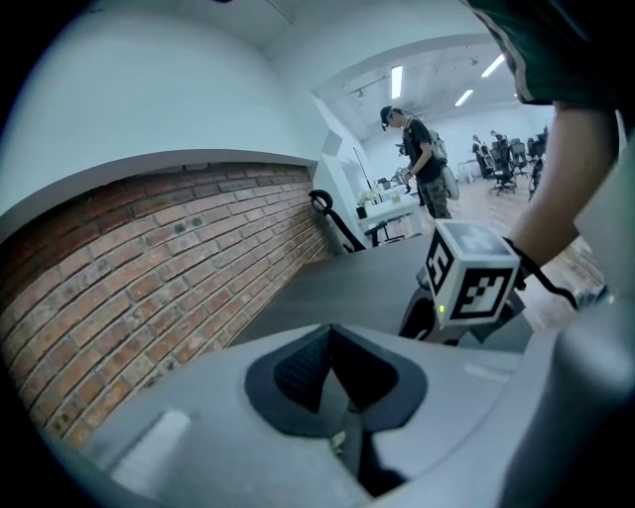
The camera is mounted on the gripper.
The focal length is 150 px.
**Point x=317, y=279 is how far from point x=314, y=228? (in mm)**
572mm or so.

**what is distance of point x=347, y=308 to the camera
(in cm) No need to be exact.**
40cm from the camera.

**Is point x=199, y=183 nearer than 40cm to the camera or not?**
No

